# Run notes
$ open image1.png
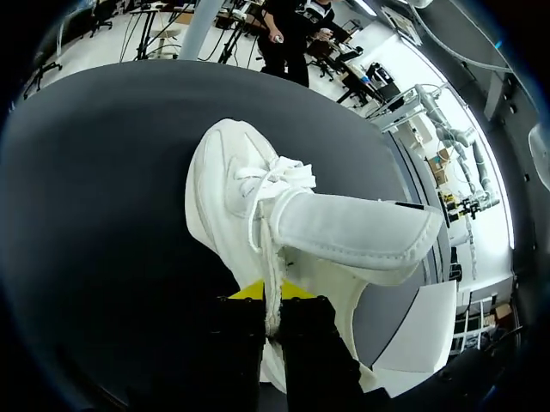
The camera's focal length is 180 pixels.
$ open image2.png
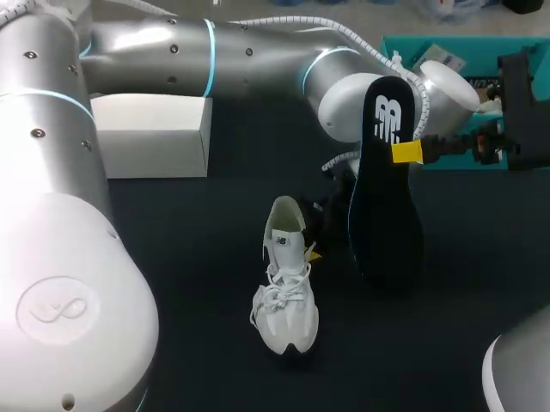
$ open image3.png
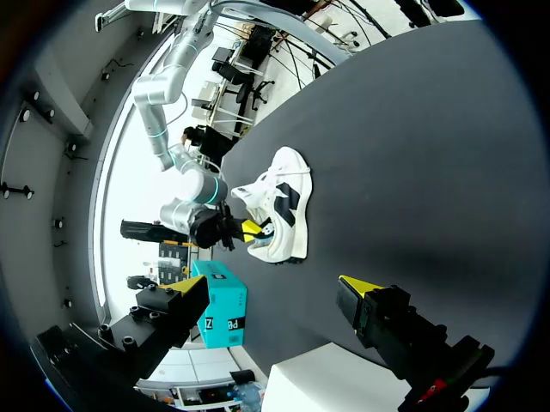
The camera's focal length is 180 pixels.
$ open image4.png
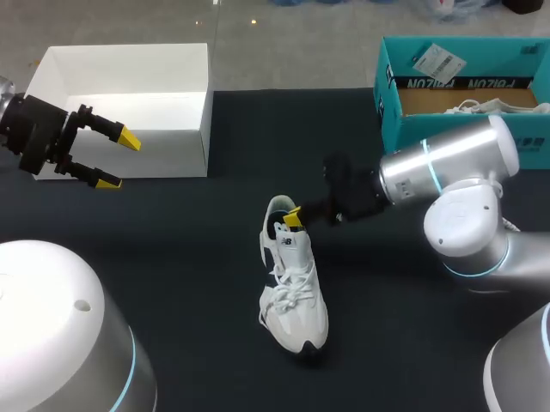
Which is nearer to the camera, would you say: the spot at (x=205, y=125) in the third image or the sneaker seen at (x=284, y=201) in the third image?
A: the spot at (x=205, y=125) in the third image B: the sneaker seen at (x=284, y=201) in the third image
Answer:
B: the sneaker seen at (x=284, y=201) in the third image
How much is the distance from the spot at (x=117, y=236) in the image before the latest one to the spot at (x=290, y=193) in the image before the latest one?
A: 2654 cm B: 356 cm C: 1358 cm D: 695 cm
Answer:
B: 356 cm
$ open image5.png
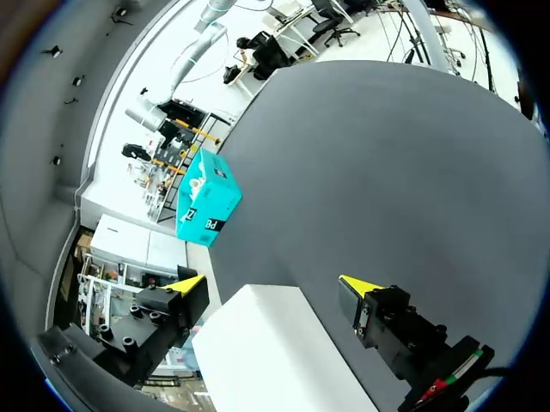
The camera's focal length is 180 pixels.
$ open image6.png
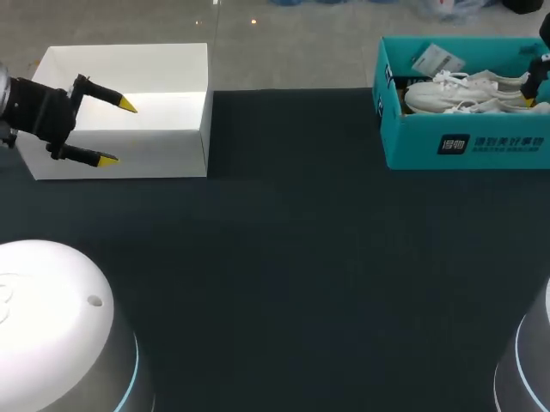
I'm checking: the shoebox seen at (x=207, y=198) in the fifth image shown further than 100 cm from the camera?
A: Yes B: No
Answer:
B: No
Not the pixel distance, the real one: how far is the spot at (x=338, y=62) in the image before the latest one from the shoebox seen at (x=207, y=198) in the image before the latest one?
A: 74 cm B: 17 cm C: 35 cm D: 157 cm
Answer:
A: 74 cm
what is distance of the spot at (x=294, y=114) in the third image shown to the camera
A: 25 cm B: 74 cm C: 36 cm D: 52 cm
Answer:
D: 52 cm
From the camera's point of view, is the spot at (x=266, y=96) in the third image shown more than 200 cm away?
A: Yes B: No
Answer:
A: Yes
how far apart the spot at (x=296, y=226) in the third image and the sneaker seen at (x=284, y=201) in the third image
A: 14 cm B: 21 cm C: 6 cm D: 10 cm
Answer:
C: 6 cm
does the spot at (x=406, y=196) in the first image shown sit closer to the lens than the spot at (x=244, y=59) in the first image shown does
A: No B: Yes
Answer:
B: Yes
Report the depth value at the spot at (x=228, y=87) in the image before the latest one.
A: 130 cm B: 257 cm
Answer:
B: 257 cm
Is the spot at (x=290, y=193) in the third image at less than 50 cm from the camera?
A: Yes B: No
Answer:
A: Yes
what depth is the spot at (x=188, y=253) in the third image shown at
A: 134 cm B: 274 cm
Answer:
B: 274 cm
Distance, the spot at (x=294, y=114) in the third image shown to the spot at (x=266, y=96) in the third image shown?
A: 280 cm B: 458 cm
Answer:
A: 280 cm
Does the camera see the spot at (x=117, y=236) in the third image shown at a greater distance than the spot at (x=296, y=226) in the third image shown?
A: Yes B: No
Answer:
A: Yes
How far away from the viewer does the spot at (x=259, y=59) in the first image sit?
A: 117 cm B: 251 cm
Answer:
A: 117 cm
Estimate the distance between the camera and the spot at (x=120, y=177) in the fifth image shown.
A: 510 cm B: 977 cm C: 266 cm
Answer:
C: 266 cm
